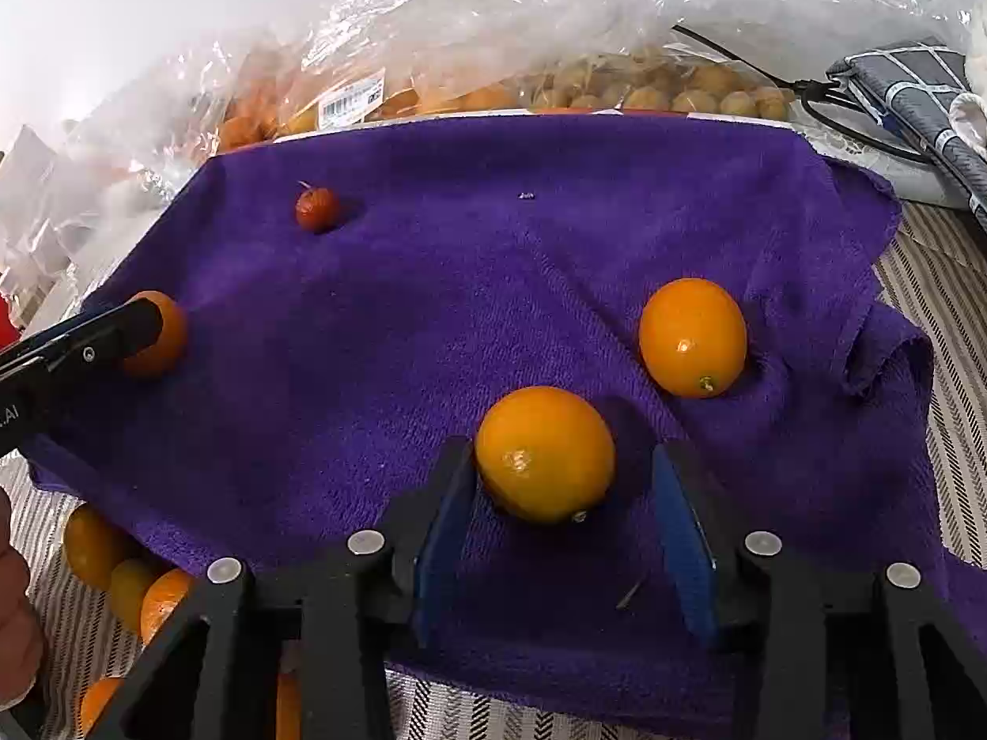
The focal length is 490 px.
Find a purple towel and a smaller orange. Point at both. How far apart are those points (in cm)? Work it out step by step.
Purple towel: at (337, 353), depth ≈ 16.5 cm
Smaller orange: at (693, 332), depth ≈ 12.7 cm
Gap in the image plane ≈ 11.7 cm
Depth gap = 16.5 - 12.7 = 3.8 cm
Distance = √(gap in the image plane² + depth gap²) = √(11.7² + 3.8²) = 12.3 cm
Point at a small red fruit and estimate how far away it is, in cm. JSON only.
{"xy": [319, 210], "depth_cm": 20.9}
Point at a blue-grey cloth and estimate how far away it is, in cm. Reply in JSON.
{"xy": [908, 85], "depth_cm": 18.6}
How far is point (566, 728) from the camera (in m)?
0.087
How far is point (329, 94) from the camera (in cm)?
28.0
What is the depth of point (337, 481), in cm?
13.1
